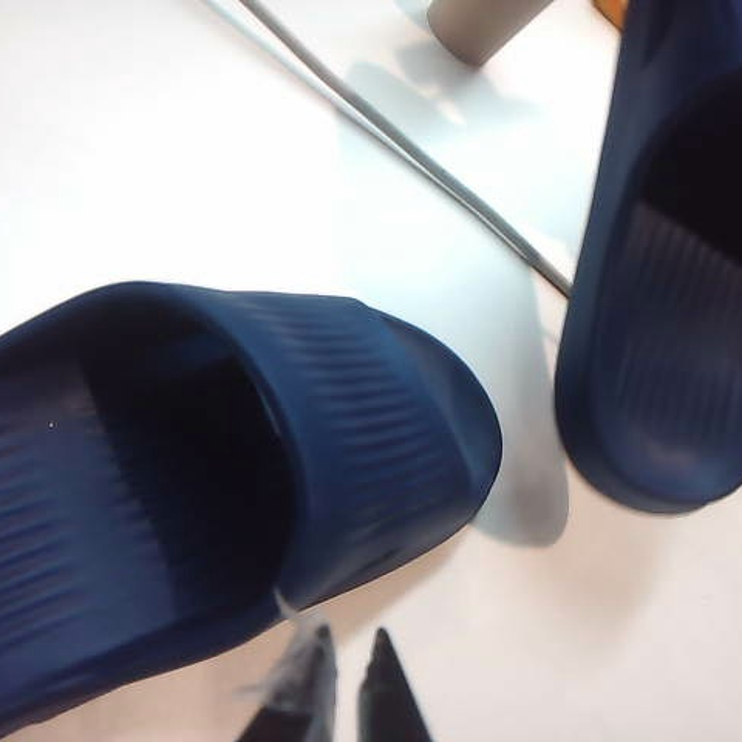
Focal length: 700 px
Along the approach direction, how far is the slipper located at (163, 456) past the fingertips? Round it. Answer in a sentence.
Along where the gripper points, the separation between its tips and the slipper located at (163, 456) is 11cm.

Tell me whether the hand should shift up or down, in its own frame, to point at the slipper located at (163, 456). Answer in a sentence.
In the tool frame, pointing straight at the slipper located at (163, 456) requires the gripper to move down.

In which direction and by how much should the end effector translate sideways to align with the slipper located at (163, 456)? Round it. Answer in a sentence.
The sideways correction needed to align the end effector with the slipper located at (163, 456) is 7cm to the left.

